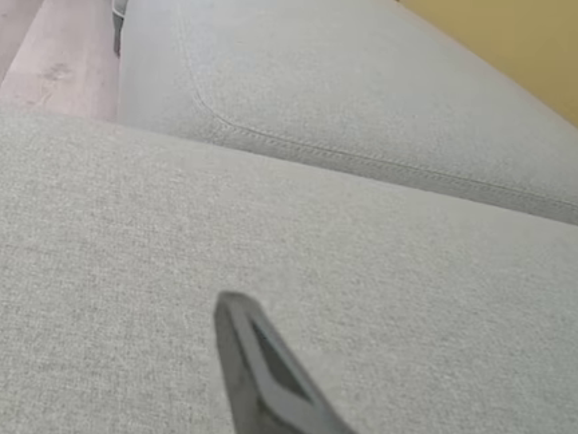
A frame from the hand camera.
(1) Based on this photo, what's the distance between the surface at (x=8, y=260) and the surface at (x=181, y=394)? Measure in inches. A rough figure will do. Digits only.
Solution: 4
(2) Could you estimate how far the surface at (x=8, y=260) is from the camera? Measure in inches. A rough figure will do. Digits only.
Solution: 10
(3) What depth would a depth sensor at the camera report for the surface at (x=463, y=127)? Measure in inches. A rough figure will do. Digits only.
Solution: 31
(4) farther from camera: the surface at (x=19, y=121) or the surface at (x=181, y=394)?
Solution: surface at (x=19, y=121)
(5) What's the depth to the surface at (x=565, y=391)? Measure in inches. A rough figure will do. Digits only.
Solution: 13
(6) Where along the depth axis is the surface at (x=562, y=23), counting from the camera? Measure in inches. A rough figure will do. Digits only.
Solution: 46
